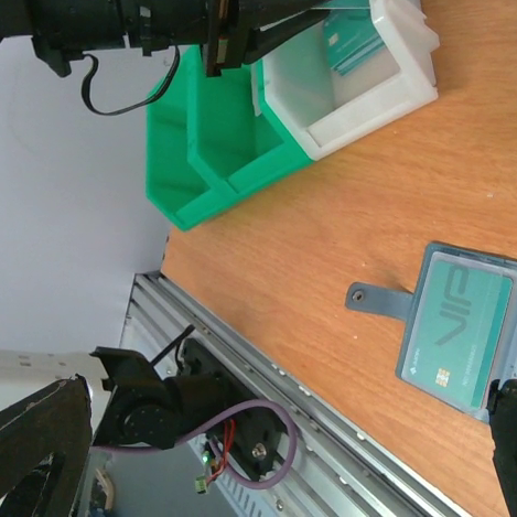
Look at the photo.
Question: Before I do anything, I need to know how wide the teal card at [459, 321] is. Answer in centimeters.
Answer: About 5.6 centimeters across.

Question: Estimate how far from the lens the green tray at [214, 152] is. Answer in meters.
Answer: Approximately 0.451 meters.

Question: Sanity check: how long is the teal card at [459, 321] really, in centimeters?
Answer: Roughly 8.7 centimeters.

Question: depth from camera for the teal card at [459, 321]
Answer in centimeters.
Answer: Estimated at 28.3 centimeters.

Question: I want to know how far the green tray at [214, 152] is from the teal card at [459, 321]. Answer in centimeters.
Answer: About 29.2 centimeters.

